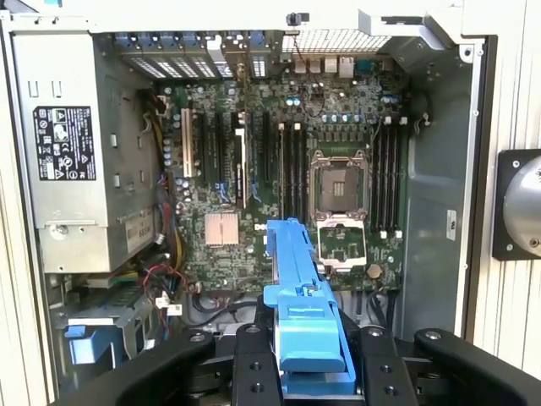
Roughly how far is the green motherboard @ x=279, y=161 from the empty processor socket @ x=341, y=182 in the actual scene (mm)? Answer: 89 millimetres
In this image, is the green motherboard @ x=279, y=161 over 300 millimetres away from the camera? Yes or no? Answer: yes
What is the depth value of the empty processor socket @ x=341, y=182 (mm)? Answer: 455 millimetres
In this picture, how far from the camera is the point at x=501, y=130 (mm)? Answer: 477 millimetres
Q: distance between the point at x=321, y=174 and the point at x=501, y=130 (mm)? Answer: 274 millimetres
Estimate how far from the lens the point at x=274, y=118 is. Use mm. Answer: 441 millimetres
